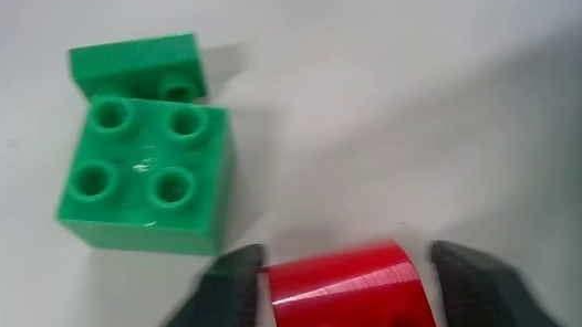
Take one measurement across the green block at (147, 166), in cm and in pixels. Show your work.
Real size ≈ 3.6 cm
Edges: (139, 250), (154, 102)
Size in pixels = √((154 - 139)² + (250 - 102)²) = 149 px
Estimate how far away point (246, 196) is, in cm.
11.7
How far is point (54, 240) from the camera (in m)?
0.111
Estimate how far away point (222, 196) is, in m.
0.109
